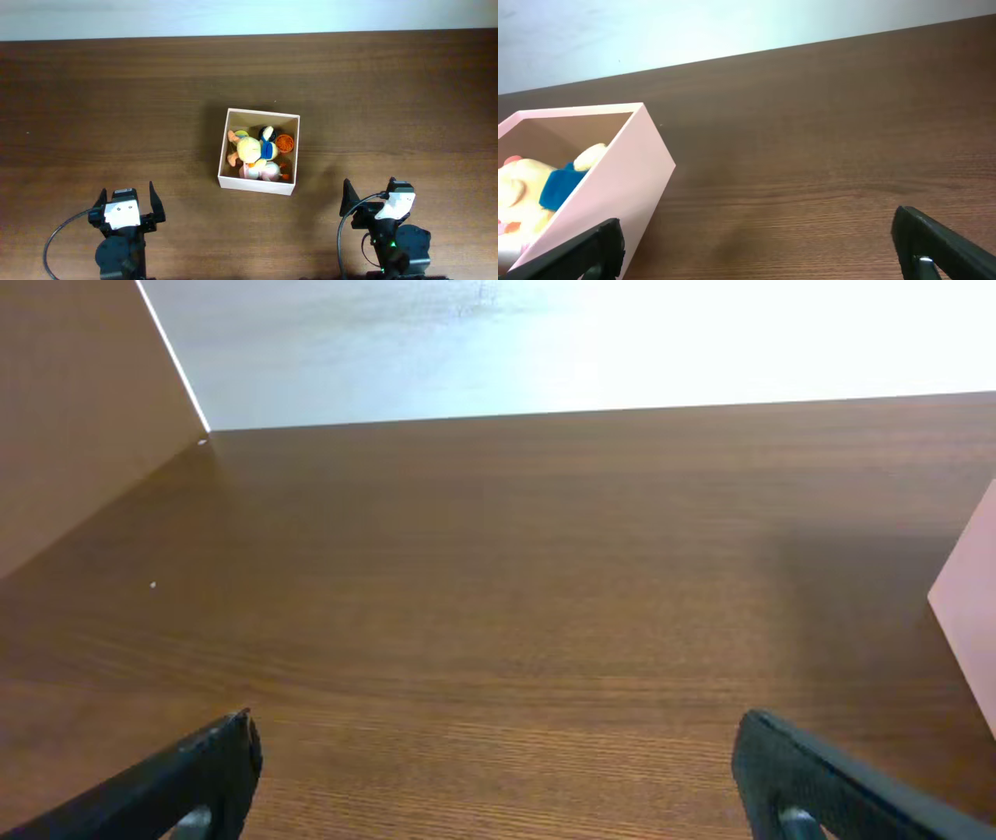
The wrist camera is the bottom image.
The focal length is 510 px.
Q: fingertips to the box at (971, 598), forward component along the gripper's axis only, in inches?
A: 6.1 inches
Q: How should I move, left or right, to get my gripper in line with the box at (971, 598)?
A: right
